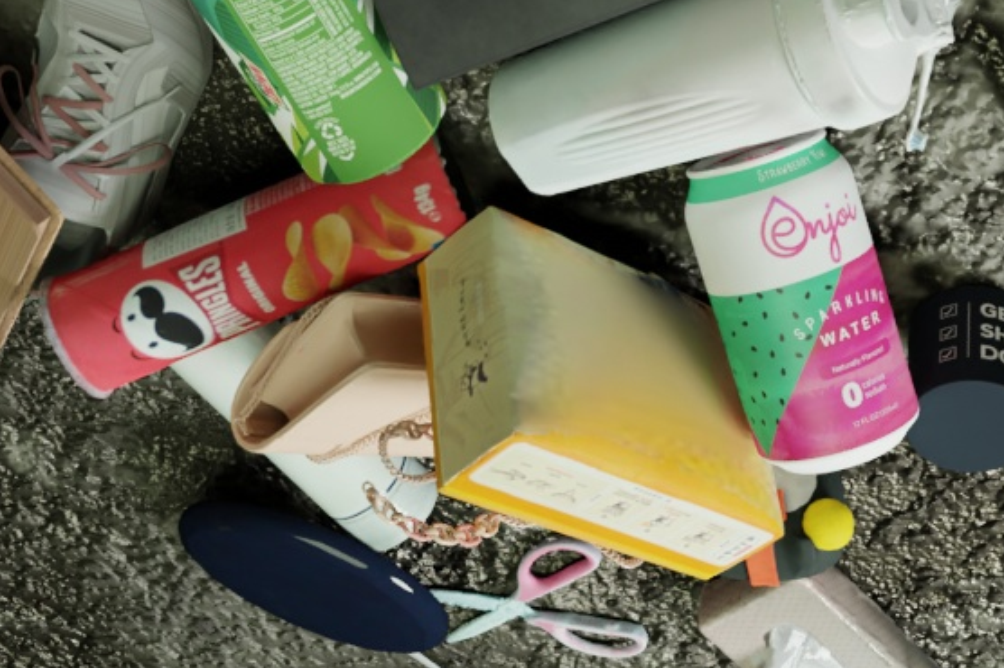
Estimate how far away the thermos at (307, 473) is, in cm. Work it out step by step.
Edge pixels: (204, 351), (406, 540)
Real size across the view ≈ 17.2 cm
Apparent size = sqrt((406 - 204)^2 + (540 - 351)^2) = 277 px
Focal length ≈ 1660 px
Distance from the camera = focal length * real size / apparent size = 1660 * 17.2 / 277 = 103.1 cm
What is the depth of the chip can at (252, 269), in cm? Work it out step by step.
Edge pixels: (51, 345), (448, 177)
Real size across the view ≈ 23.3 cm
Apparent size = sqrt((448 - 51)^2 + (345 - 177)^2) = 431 px
Distance from the camera = focal length * real size / apparent size = 1660 * 23.3 / 431 = 89.7 cm
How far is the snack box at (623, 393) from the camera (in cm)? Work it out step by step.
Edge pixels: (423, 262), (782, 531)
Real size across the view ≈ 23.9 cm
Apparent size = sqrt((782 - 423)^2 + (531 - 262)^2) = 449 px
Distance from the camera = focal length * real size / apparent size = 1660 * 23.9 / 449 = 88.4 cm
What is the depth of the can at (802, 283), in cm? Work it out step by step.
Edge pixels: (756, 147), (847, 468)
Real size across the view ≈ 17.3 cm
Apparent size = sqrt((847 - 756)^2 + (468 - 147)^2) = 334 px
Distance from the camera = focal length * real size / apparent size = 1660 * 17.3 / 334 = 86.0 cm
